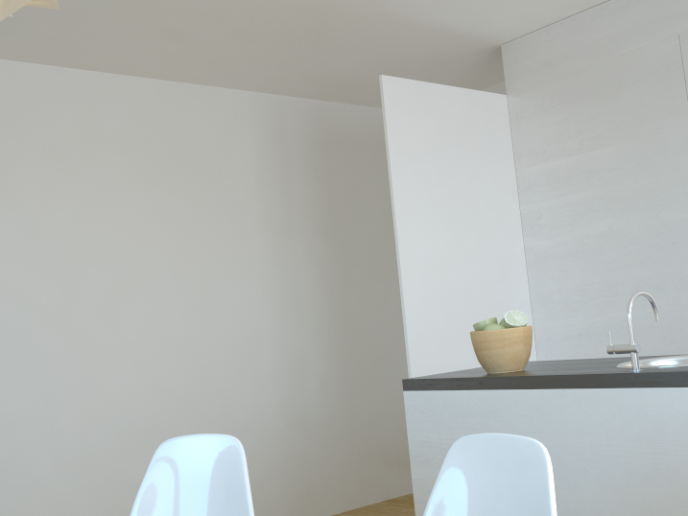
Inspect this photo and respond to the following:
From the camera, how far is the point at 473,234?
454 centimetres

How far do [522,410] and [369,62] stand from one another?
301 centimetres

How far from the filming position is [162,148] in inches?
196

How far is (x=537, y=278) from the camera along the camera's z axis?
4.71 metres

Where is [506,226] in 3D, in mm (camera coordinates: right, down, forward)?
(907, -174, 4707)

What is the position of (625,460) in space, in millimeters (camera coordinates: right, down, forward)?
(749, 541, 2245)

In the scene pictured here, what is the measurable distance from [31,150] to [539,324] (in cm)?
289

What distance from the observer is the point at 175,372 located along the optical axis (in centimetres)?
486

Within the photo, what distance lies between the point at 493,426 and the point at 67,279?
2.75 m

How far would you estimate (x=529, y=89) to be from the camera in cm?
473

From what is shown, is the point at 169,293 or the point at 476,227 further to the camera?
the point at 169,293

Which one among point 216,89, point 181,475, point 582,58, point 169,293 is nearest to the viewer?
point 181,475

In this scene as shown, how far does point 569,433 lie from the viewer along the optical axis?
239 cm

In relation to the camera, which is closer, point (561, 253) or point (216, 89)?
point (561, 253)

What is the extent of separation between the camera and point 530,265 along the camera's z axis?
187 inches

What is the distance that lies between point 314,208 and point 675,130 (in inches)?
94.9

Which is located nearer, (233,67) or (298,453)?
(233,67)

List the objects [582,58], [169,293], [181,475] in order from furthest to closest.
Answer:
[169,293] > [582,58] > [181,475]

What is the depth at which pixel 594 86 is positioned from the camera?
4386 millimetres

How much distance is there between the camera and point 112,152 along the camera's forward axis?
479 centimetres

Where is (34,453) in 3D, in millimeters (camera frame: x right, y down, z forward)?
(-1537, 969, 4342)

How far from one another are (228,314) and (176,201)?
73 centimetres

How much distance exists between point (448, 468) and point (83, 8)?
2.99m
